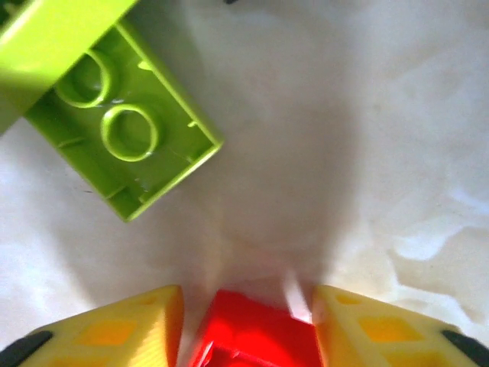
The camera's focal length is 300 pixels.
the red lego separation from fingertips (centimetres) ... 1.2
